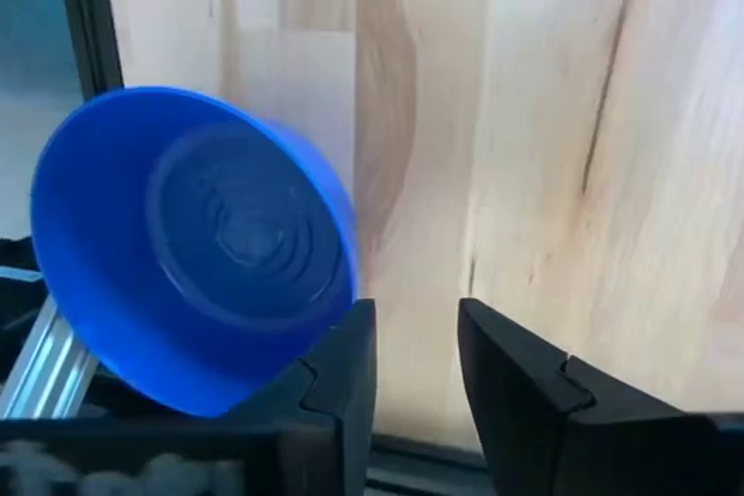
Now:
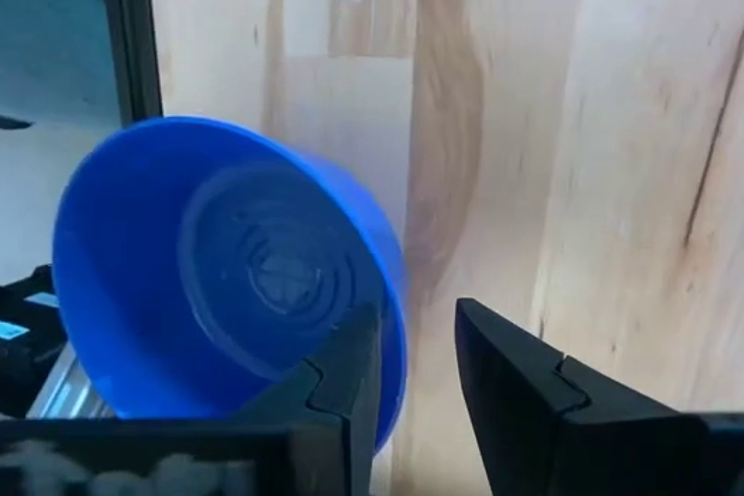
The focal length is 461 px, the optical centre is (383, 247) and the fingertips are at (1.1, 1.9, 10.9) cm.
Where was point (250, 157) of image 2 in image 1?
[212, 123]
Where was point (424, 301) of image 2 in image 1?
[372, 248]
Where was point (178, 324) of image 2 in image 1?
[153, 285]
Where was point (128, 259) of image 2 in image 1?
[103, 226]
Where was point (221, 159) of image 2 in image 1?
[185, 127]
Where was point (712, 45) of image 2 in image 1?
[598, 22]
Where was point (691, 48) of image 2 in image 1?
[582, 24]
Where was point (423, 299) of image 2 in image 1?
[371, 246]
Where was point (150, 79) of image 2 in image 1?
[108, 49]
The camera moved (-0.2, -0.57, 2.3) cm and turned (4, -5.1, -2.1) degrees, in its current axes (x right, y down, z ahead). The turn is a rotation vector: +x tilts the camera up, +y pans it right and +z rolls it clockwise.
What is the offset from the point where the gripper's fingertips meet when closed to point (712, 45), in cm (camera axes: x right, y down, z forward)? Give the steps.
Match in image 1: (598, 22)
Lens distortion: small
Corrected for the turn = (598, 22) rotated by (-4, 5.1, 2.1) degrees = (650, 60)
Parallax in x = 650 - 712 = -62 px
Pixels from centre = 650 - 383 = 267 px
Depth = (focal length × move right - pixels from centre × move ahead) / parallax = (461 × (-0.2) - 267 × 2.3) / (-62) = (-92.2 - 614.1) / (-62) = -706.3 / (-62) = 11.4 cm
Right of the camera ≈ 8.3 cm
Down from the camera ≈ -5.1 cm
From the fingertips = (right, down, depth) - fingertips = (8.3, -5.1, 11.4) - (1.1, 1.9, 10.9) = (7.2, -7.0, 0.5) cm
Between the fingers? no
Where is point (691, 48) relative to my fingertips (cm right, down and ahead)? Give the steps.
Match in image 1: (582, 24)
Lens distortion: small
Corrected for the turn = (582, 24) rotated by (-4, 5.1, 2.1) degrees = (633, 62)
Parallax in x = 633 - 691 = -58 px
Pixels from centre = 633 - 383 = 250 px
Depth = (focal length × move right - pixels from centre × move ahead) / parallax = (461 × (-0.2) - 250 × 2.3) / (-58) = (-92.2 - 575) / (-58) = -667.2 / (-58) = 11.5 cm
Right of the camera = (x - centre x) × depth / focal length = (691 - 383) × 11.5 / 461 = 7.7 cm
Down from the camera = (y - centre y) × depth / focal length = (48 - 247) × 11.5 / 461 = -5.0 cm
From the fingertips = (right, down, depth) - fingertips = (7.7, -5.0, 11.5) - (1.1, 1.9, 10.9) = (6.6, -6.9, 0.6) cm
Between the fingers? no
